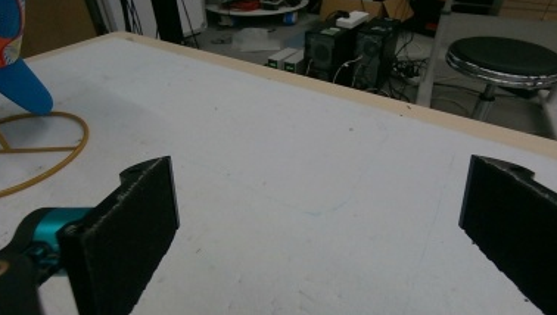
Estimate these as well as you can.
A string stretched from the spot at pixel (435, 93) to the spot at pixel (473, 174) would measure 1.863 meters.
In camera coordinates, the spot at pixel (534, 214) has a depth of 0.070 meters.
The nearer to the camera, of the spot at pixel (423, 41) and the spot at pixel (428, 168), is the spot at pixel (428, 168).
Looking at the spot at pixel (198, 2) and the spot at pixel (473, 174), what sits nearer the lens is the spot at pixel (473, 174).
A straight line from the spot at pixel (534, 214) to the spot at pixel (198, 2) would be 2.960 meters long.
